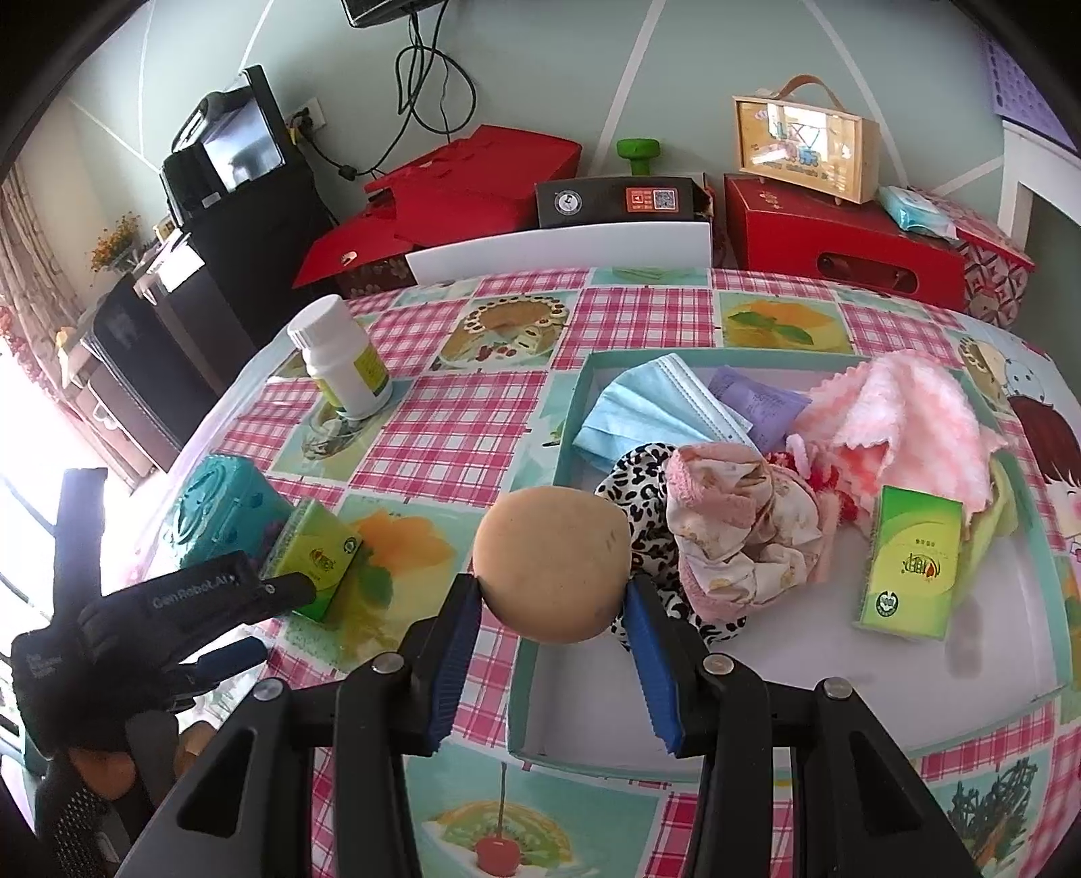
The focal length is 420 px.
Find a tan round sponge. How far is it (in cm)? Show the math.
Position in the image: (549, 550)
Opposite edges: (473, 557), (629, 572)
Size in pixels = √((629 - 473)² + (572 - 557)²) = 157 px
Real size ≈ 4.4 cm
Depth = focal length · real size / size in pixels = 420 · 4.4 / 157 = 11.8 cm
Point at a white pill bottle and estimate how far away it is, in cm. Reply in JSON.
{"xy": [343, 360], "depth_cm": 28.7}
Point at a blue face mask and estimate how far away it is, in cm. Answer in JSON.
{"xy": [659, 400], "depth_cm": 21.4}
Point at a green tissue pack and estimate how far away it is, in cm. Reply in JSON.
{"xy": [313, 544], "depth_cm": 20.3}
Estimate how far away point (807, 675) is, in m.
0.140
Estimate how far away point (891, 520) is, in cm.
13.4
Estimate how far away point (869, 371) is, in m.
0.174
